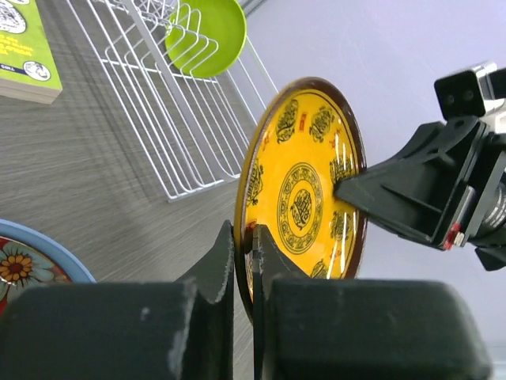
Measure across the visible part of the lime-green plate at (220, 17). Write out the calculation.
Physical span ≈ 13.8 cm
Opposite edges: (166, 38), (245, 38)
Span in pixels = 245 − 166 = 79 px
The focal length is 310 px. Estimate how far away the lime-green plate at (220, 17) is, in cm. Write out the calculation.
Depth = focal length × physical span ÷ span in pixels = 310 × 13.8 ÷ 79 = 54.2 cm
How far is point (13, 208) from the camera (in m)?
0.253
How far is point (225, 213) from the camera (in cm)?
48.7
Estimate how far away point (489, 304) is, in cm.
69.5
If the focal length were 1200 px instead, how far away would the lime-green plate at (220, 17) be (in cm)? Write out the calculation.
Depth = focal length × physical span ÷ span in pixels = 1200 × 13.8 ÷ 79 = 209.6 cm
